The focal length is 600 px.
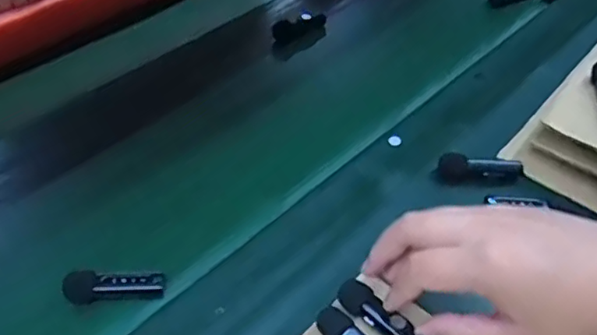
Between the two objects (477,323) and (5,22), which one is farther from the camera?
(5,22)

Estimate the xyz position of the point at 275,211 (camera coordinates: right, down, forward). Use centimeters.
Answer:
(-1.7, 3.3, 45.4)

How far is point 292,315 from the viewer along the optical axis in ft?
1.23

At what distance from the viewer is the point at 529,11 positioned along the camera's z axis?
0.68 metres

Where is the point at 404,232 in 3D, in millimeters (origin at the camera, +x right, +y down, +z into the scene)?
(61, 37, 341)

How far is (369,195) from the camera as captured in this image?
0.46 meters

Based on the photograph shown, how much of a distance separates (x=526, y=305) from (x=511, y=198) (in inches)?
6.76

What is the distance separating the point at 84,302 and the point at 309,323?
0.496ft

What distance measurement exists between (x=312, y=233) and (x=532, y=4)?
0.43 metres

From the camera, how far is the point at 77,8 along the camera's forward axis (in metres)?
0.62

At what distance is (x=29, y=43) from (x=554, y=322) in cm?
53.6

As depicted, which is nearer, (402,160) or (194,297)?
(194,297)

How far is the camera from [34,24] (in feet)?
1.94

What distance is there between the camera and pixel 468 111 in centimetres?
53.3

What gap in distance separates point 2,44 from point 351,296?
1.394ft

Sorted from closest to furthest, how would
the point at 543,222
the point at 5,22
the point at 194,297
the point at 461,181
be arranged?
the point at 543,222 → the point at 194,297 → the point at 461,181 → the point at 5,22

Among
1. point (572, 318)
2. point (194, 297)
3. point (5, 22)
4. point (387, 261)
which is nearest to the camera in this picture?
point (572, 318)

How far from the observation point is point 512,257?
29.6 centimetres

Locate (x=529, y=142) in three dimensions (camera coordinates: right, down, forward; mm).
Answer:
(186, -20, 480)

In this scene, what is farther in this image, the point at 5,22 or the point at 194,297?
the point at 5,22

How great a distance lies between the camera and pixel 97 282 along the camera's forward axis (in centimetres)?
39.2

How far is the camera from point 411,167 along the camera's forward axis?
0.48m

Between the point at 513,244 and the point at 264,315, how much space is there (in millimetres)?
160
